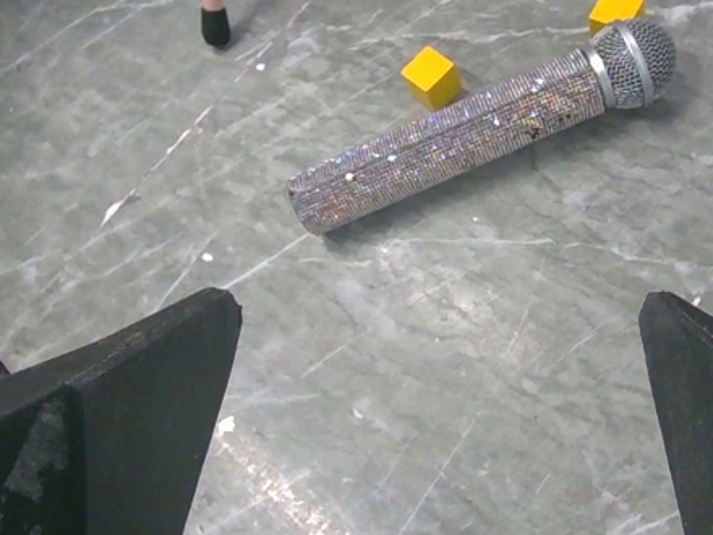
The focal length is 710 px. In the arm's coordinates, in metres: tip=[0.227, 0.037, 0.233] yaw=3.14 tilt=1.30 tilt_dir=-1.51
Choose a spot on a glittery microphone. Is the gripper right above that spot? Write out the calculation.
Glittery microphone: at (613, 75)
Where the gripper would land: (552, 441)
Offset right in the image: about 0.047 m
Offset up in the image: about 0.184 m
Image right, in the arm's axes = (cos(yaw), sin(yaw)) = (cos(3.14), sin(3.14)) = (-1.000, 0.002)
Image up, in the arm's axes = (-sin(yaw), cos(yaw)) = (-0.002, -1.000)
Move = offset right * image right + offset up * image up = 0.047 * (-1.000, 0.002) + 0.184 * (-0.002, -1.000) = (-0.047, -0.184) m
Target = tip + move = (0.227, 0.037) + (-0.047, -0.184) = (0.180, -0.147) m
Length of the move = sqrt((-0.047)^2 + (-0.184)^2) = 0.190 m
Lined up (within 0.02 m)? 0.190 >= 0.02, so no
